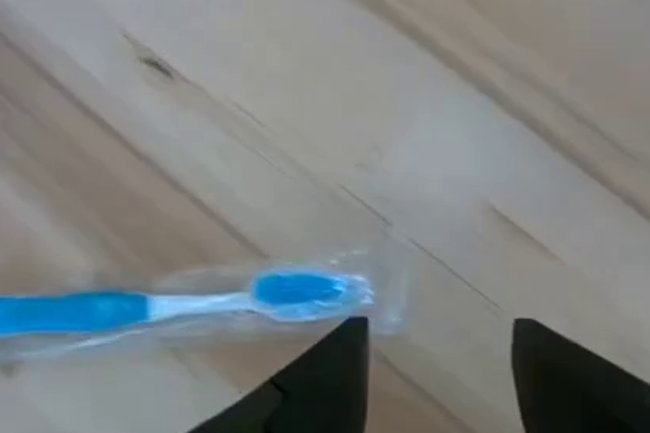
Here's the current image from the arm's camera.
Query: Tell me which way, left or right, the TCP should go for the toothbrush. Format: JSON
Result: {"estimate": "left"}
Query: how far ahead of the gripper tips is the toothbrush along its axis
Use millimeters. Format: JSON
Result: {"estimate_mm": 36}
